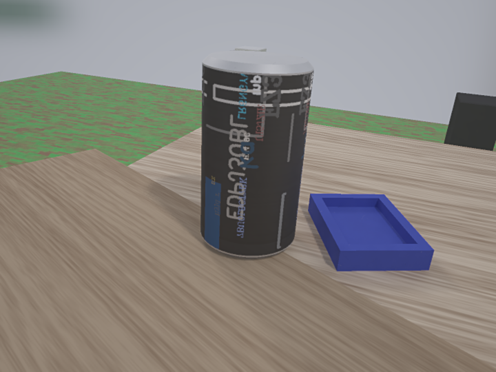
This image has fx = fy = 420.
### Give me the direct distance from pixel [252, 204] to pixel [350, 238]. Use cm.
Roughly 8.3cm.

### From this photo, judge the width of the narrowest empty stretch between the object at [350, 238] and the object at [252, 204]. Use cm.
Roughly 2.0cm.

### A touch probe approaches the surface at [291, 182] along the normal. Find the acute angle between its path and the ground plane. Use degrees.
Roughly 0°.

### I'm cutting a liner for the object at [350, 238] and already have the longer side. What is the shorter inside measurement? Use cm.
Roughly 4.7cm.

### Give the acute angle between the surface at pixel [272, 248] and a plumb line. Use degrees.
Roughly 0°.

